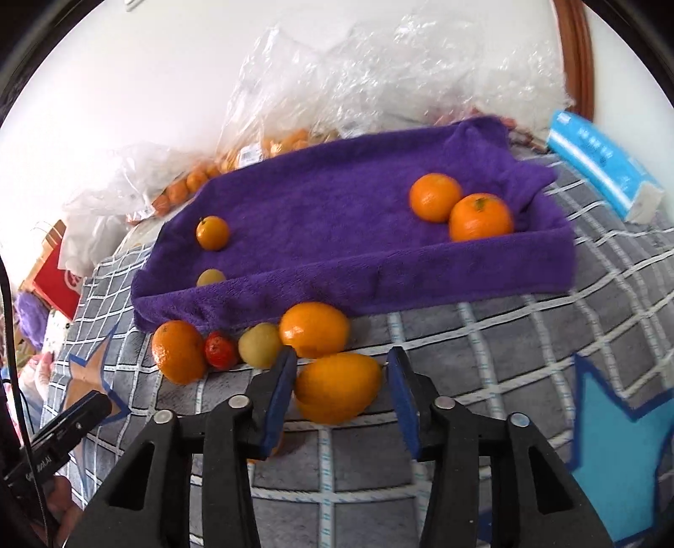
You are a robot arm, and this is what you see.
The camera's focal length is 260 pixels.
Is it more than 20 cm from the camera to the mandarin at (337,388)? No.
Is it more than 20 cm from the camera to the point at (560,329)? No.
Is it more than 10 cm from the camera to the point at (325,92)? Yes.
